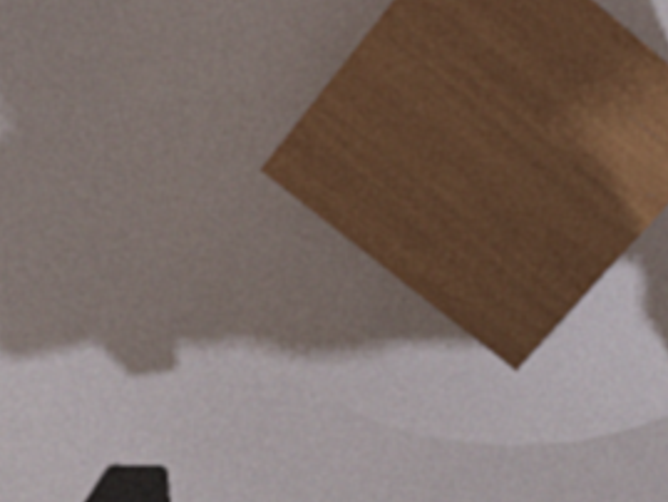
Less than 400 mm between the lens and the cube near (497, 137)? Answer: Yes.
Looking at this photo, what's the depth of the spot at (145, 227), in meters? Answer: Somewhere near 0.226 m.
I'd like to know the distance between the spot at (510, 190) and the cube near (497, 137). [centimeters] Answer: Close to 0.8 cm.
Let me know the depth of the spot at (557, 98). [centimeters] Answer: Its depth is about 16.0 cm.
